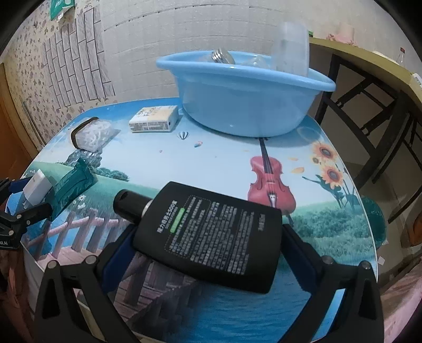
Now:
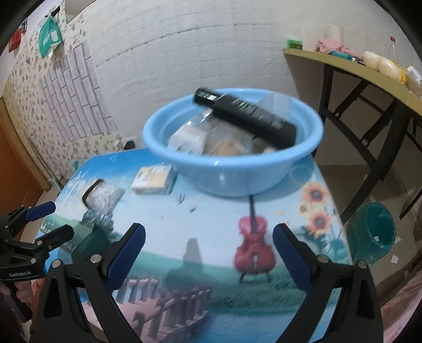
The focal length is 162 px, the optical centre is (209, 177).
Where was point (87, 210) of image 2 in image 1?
[74, 151]
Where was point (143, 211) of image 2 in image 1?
[139, 146]
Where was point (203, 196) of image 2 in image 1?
[210, 135]
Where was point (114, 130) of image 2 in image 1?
[112, 95]
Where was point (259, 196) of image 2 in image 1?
[270, 142]
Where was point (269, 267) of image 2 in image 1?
[290, 209]
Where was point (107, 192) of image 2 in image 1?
[101, 128]
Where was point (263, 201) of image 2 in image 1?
[274, 146]
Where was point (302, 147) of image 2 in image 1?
[321, 82]
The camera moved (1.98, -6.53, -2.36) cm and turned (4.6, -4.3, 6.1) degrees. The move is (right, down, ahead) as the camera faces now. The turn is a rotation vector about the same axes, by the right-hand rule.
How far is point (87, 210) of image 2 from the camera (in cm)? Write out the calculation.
In image 1: (74, 151)
Lens distortion: too large to triangulate
Depth by eye ≈ 23.8 cm
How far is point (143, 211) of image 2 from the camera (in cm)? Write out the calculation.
In image 1: (139, 146)
Lens distortion: too large to triangulate
Depth by eye ≈ 22.2 cm
